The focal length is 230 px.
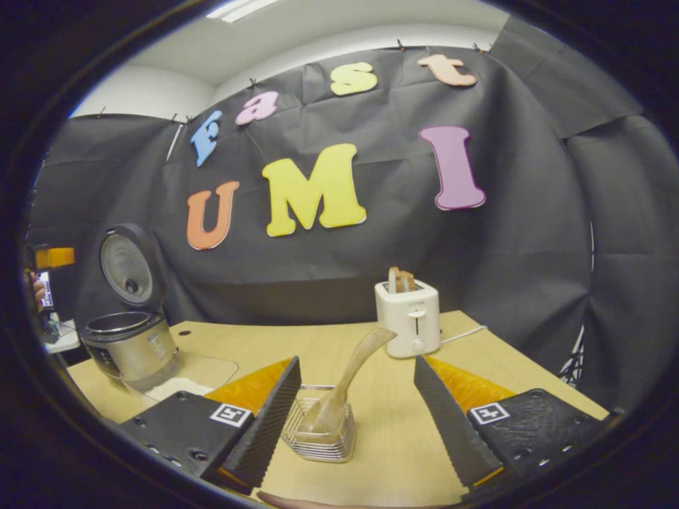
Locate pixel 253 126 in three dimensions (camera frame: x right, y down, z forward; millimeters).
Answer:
(-366, -616, 796)

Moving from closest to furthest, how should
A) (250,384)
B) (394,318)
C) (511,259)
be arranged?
(250,384) → (394,318) → (511,259)

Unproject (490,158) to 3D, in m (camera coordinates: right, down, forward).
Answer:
(0.442, -0.346, 0.539)

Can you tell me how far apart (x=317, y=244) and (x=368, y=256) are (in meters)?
0.17

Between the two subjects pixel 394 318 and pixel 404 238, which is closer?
pixel 394 318

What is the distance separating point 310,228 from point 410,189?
33.5 centimetres

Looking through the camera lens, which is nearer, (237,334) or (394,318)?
(394,318)

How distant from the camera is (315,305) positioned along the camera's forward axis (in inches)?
29.32

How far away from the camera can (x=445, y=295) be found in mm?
657

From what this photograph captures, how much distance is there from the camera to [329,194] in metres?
0.71

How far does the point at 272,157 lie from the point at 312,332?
0.71 meters

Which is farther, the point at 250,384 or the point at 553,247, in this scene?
the point at 553,247

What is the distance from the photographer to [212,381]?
1.310 feet

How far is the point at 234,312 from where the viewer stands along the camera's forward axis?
2.732ft

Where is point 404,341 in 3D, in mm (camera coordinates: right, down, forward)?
(135, 203, 437)

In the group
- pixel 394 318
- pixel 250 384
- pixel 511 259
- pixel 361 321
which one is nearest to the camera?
pixel 250 384

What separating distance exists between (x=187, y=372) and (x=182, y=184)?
0.95 metres

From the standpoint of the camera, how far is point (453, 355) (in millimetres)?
415

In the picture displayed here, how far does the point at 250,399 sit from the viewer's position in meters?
0.08

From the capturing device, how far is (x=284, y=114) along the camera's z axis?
2.479ft

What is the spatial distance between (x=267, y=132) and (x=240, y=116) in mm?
254

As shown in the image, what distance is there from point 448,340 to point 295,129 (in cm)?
91.4

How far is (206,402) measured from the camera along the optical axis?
6.3 centimetres
